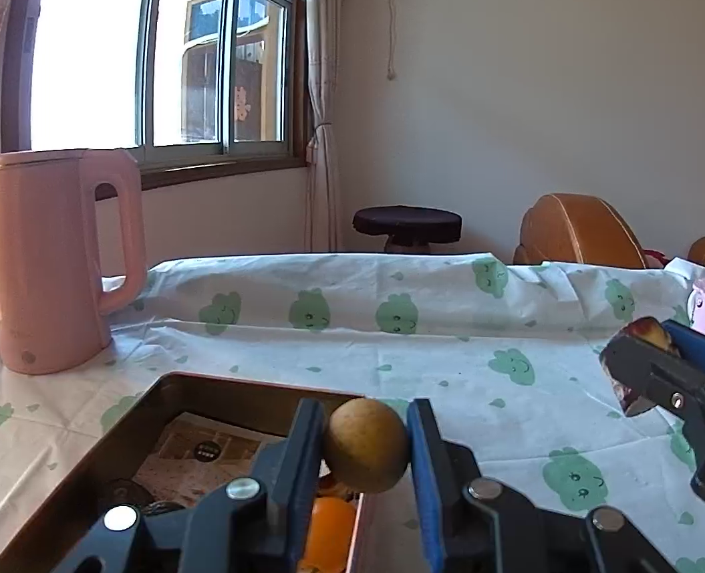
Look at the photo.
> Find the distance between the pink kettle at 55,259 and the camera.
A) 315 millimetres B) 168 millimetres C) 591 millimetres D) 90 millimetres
A) 315 millimetres
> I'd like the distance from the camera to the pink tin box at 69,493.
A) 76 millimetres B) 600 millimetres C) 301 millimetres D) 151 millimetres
D) 151 millimetres
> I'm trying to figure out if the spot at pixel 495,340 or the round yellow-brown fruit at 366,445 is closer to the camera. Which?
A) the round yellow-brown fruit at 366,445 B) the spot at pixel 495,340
A) the round yellow-brown fruit at 366,445
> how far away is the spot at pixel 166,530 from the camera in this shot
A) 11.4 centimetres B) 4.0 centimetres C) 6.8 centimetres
C) 6.8 centimetres
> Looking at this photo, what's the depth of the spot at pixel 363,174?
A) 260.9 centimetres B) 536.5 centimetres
A) 260.9 centimetres
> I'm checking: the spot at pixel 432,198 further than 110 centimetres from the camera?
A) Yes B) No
A) Yes
